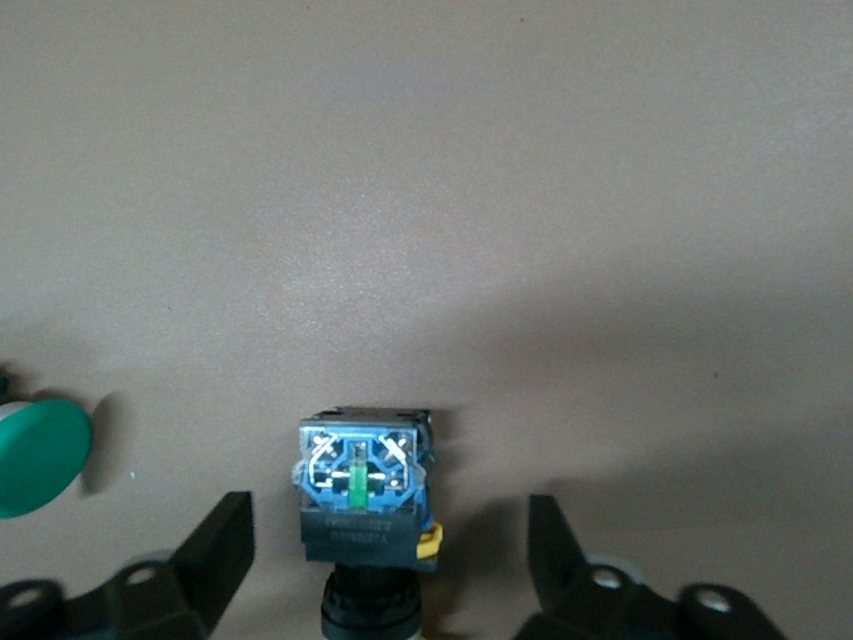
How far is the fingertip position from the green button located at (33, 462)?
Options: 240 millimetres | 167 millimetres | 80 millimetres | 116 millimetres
116 millimetres

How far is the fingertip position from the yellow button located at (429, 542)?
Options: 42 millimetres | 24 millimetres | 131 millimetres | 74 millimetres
24 millimetres

